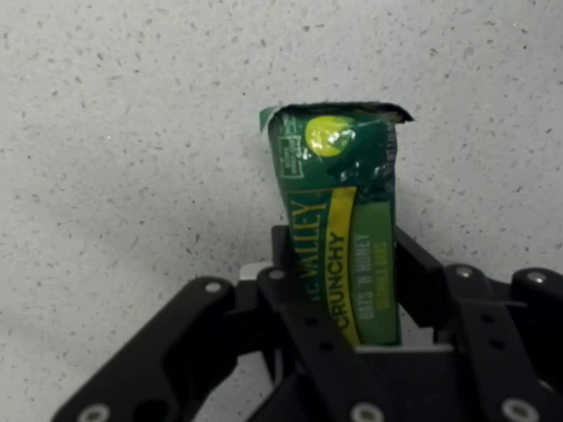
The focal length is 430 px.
What is the distance between the green packet near <341, 170> and the point at <404, 19>, measured point to point in millimeters? Return JSON. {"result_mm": 98}
What is the distance between the point at <67, 381> and the point at <29, 191>, measured point to point in millimeters? Return JSON. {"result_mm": 117}
What is the distance between the point at <551, 45> and the point at <201, 206>, measured point to point in millimeters? Return JSON. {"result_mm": 174}
What is the distance between the point at <163, 26> and the point at <212, 153>, measured point to point in millimeters? Return JSON. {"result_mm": 61}
How far off is the point at <163, 26> from whoever took this picture in millimeters? Return JSON. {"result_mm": 192}
which is nearer, the point at <212, 153> or the green packet near <341, 170>
Return JSON. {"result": "green packet near <341, 170>"}
ok so the point at <67, 381> and the point at <404, 19>, which one is further away from the camera in this shot
Return JSON. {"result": "point at <67, 381>"}
